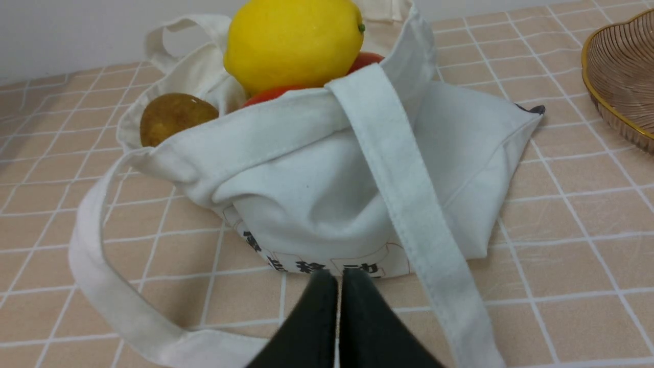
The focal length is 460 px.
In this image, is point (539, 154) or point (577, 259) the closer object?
point (577, 259)

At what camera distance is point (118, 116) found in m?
0.461

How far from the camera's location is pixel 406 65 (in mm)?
240

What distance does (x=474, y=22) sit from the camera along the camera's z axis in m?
0.504

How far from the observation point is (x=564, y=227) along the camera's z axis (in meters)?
0.287

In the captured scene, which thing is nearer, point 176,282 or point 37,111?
point 176,282

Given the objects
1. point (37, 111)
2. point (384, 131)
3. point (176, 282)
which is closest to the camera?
point (384, 131)

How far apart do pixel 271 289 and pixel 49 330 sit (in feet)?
0.452

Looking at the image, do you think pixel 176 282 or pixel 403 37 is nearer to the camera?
pixel 403 37

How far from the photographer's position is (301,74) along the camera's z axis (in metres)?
0.259

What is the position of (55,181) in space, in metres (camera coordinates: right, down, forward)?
(-0.232, -0.007, 0.395)

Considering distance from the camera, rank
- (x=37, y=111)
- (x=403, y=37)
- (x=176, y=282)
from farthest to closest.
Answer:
(x=37, y=111), (x=176, y=282), (x=403, y=37)

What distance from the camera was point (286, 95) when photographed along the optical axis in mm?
204

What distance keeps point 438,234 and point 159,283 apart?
193mm

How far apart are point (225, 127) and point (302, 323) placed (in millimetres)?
141

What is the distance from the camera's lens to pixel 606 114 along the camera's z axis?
0.322 meters

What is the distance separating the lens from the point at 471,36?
48.3cm

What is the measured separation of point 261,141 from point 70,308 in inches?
7.23

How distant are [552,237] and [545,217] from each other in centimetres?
1.7

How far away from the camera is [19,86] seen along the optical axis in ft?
1.776

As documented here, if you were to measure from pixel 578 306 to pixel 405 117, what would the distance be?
0.491 ft

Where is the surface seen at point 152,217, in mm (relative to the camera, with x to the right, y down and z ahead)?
(-132, 21, 346)

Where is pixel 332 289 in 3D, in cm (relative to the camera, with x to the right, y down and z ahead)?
(0.1, 2.2, 10.3)
